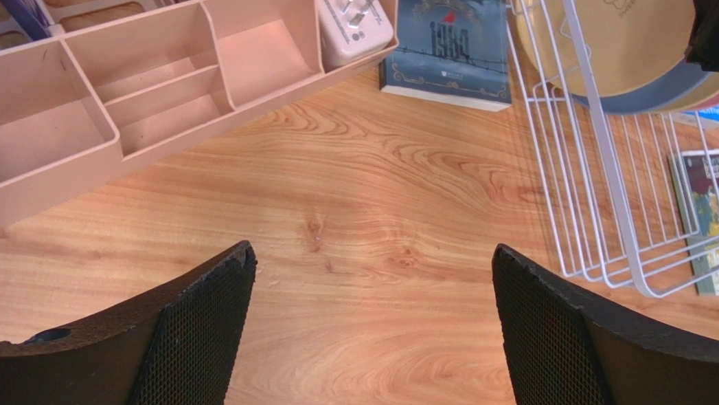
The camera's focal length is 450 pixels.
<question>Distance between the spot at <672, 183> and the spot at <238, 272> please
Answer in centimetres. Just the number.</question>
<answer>67.0</answer>
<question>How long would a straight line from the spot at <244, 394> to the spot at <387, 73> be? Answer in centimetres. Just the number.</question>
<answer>29.7</answer>
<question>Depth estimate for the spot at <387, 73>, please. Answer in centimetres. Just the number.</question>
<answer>41.6</answer>
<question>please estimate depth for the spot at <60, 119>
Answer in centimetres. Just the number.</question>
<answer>30.9</answer>
